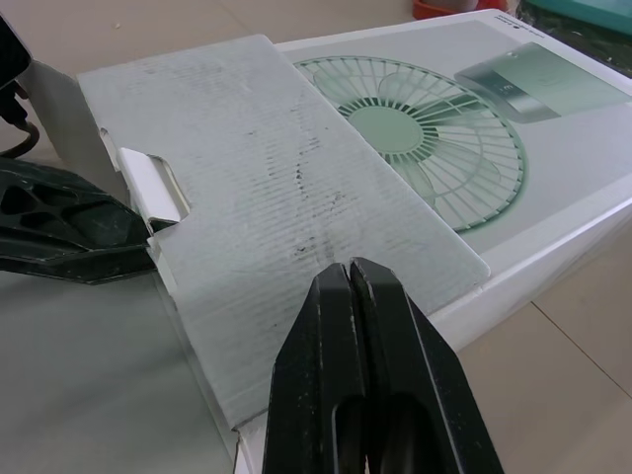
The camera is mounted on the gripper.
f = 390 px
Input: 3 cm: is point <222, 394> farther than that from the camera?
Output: Yep
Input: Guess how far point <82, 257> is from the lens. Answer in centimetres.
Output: 12.7 cm
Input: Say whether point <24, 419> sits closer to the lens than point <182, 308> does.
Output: Nope
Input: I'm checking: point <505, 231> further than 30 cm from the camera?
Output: Nope
